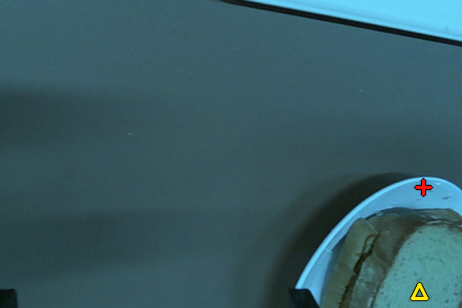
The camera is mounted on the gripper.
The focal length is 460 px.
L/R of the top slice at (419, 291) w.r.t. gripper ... right
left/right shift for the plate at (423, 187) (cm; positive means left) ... -19.8
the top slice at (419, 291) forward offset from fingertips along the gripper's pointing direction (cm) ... 16.3
